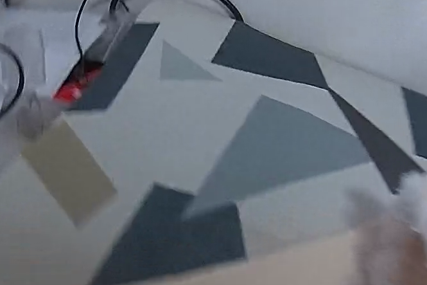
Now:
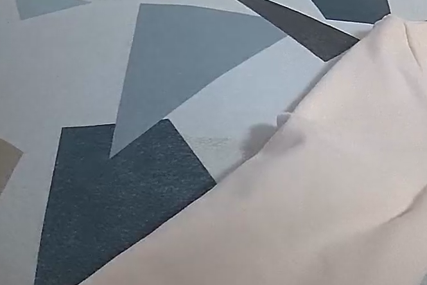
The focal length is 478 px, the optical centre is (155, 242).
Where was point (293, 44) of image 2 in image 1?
[373, 170]
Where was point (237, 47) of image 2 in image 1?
[323, 160]
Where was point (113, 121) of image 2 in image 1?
[194, 191]
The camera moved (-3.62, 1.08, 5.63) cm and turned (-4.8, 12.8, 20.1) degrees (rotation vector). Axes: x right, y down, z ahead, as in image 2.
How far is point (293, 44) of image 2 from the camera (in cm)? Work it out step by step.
Same point in image 1: (373, 170)
Lens distortion: too large to triangulate
Estimated depth ~ 29.0 cm
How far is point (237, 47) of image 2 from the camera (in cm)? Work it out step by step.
Same point in image 1: (323, 160)
Lens distortion: too large to triangulate
Estimated depth ~ 28.4 cm
